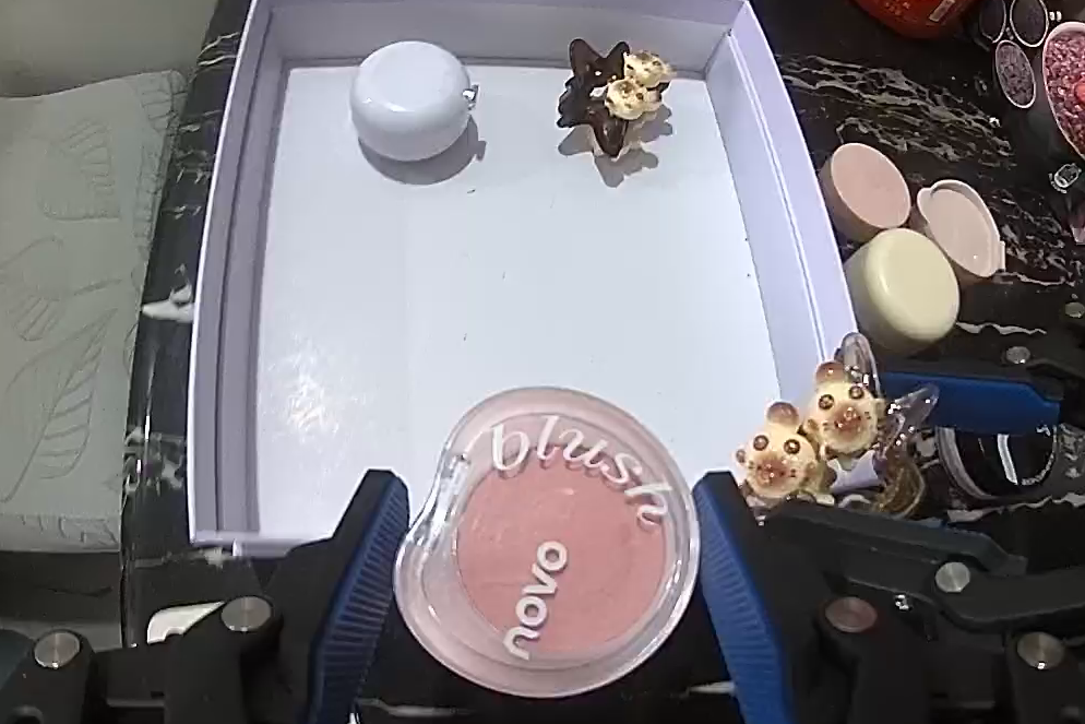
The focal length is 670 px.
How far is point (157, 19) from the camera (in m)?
0.553
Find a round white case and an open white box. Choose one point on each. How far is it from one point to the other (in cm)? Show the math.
Round white case: at (412, 115), depth ~ 25.0 cm
Open white box: at (791, 216), depth ~ 26.4 cm
Difference in the image plane ~ 15.8 cm
Depth difference = 26.4 - 25.0 = 1.4 cm
Total distance = sqrt(difference in the image plane**2 + depth difference**2) = sqrt(15.8**2 + 1.4**2) = 15.9 cm
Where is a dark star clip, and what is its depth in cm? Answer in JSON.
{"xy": [613, 98], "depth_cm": 26.6}
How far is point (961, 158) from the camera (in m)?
0.364
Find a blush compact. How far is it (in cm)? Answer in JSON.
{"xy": [548, 557], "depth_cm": 10.9}
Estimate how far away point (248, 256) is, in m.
0.241
